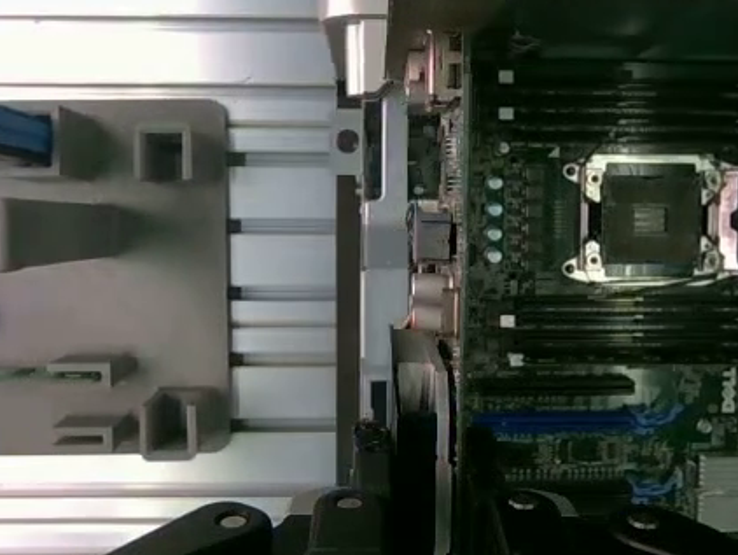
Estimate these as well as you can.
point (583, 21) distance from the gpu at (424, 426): 230 mm
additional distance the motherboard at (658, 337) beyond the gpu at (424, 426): 257 mm
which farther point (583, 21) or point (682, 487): point (682, 487)
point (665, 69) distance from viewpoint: 381 mm
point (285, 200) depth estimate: 412 mm
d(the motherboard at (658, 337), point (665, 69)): 154 mm
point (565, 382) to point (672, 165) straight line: 139 mm
